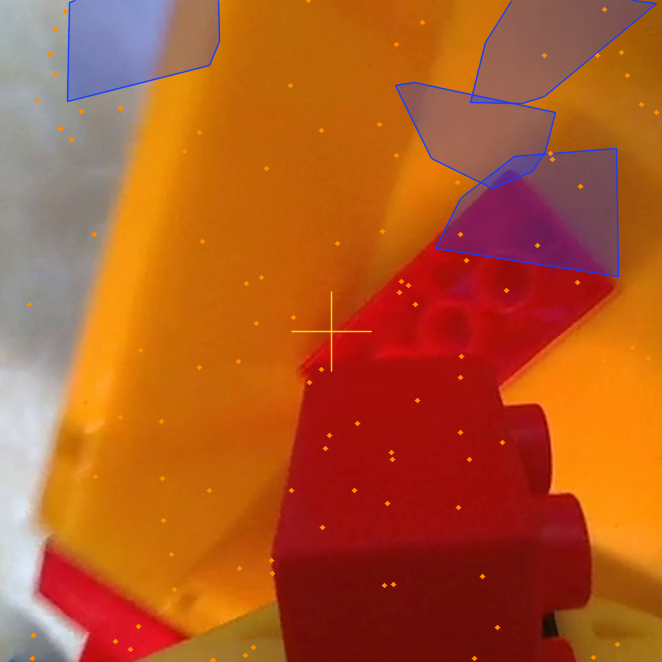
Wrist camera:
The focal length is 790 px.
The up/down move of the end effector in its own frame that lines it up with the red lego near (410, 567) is 3.4 centimeters up.
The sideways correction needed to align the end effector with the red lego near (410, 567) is 0.3 centimeters to the left.
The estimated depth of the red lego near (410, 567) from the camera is 5.5 centimeters.
